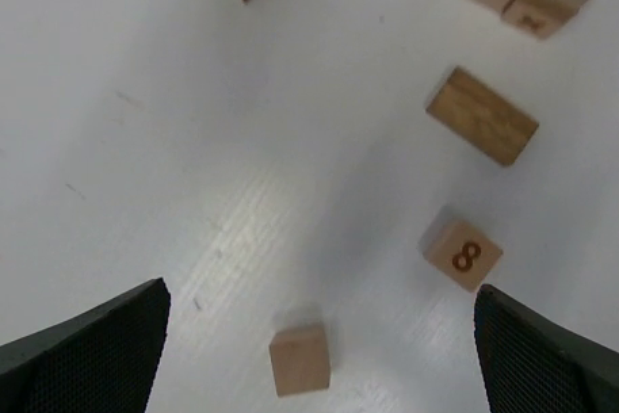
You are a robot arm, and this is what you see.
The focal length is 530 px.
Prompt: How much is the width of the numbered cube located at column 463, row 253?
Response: approximately 1.3 inches

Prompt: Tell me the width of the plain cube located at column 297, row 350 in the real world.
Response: approximately 1.3 inches

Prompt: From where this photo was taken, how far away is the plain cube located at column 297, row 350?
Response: approximately 11.7 inches

